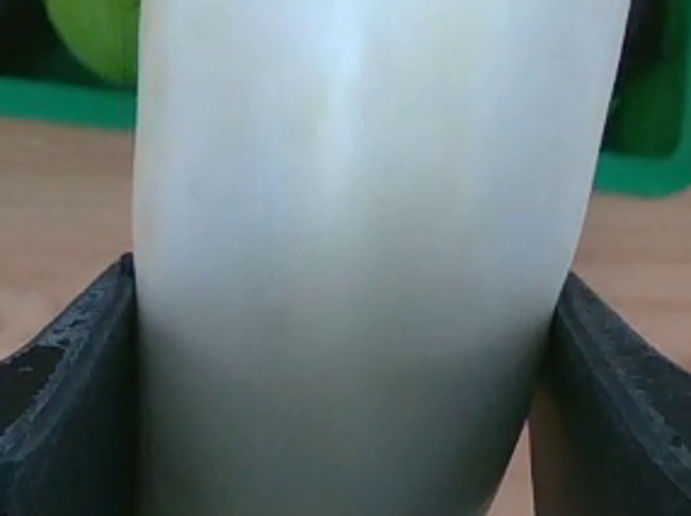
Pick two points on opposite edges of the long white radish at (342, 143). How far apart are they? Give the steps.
Actual span ~ 5.1 cm
Edge pixels: (139, 118), (591, 175)
Span in pixels = sqrt((591 - 139)**2 + (175 - 118)**2) = 456 px
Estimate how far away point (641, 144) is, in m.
0.34
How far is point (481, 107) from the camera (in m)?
0.11
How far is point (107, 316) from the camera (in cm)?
11.9
